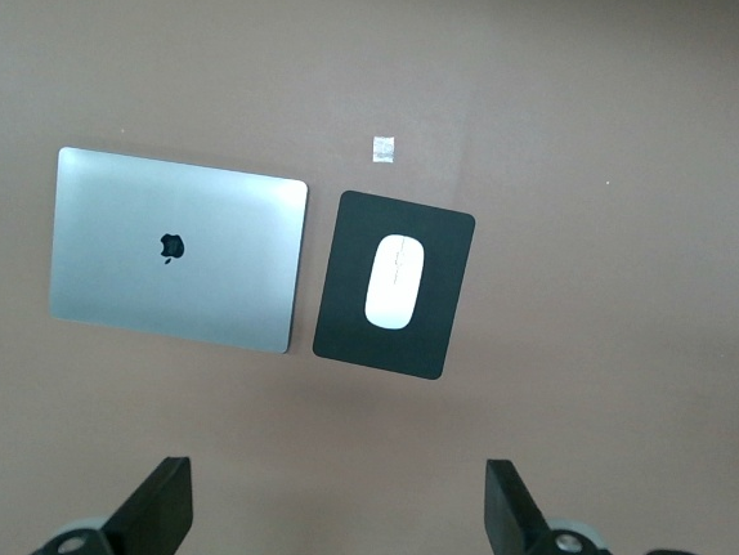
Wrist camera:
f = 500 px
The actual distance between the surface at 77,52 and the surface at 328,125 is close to 12.3 inches.
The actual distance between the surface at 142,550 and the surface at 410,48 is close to 22.4 inches.
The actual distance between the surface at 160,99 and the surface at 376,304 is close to 14.0 inches.
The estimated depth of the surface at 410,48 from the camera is 22.5 inches.
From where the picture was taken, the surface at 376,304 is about 24.0 inches away.
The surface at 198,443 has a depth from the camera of 25.4 inches.
